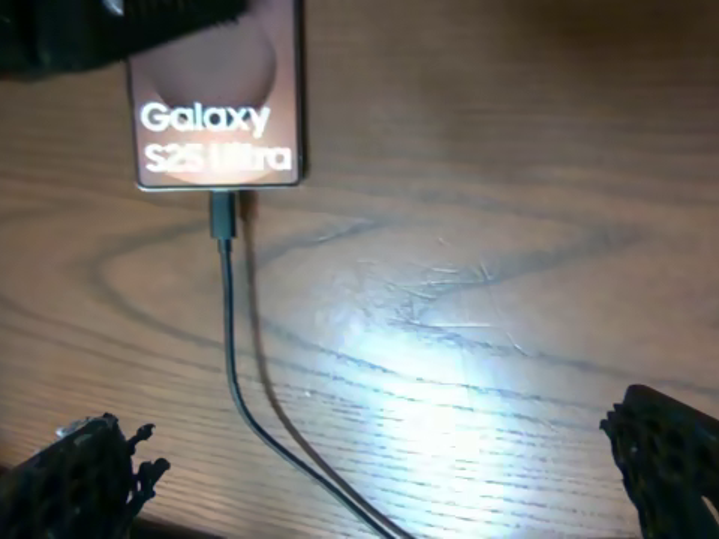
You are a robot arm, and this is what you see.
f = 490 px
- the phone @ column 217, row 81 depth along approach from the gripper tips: 16.9 cm.
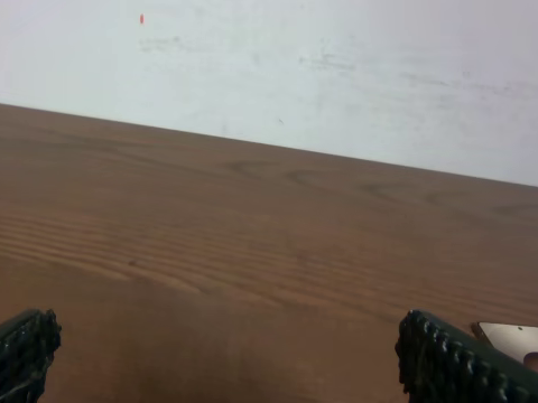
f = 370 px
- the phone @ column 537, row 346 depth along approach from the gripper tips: 14.8 cm.
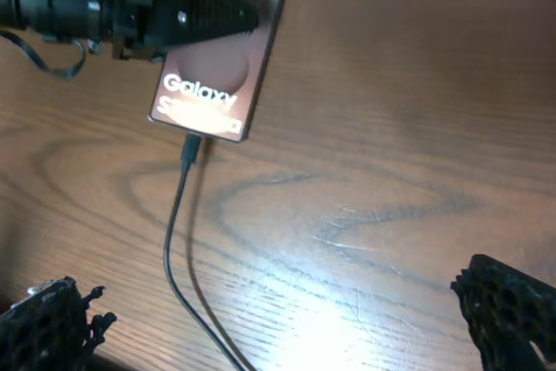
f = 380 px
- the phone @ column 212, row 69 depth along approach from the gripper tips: 23.4 cm.
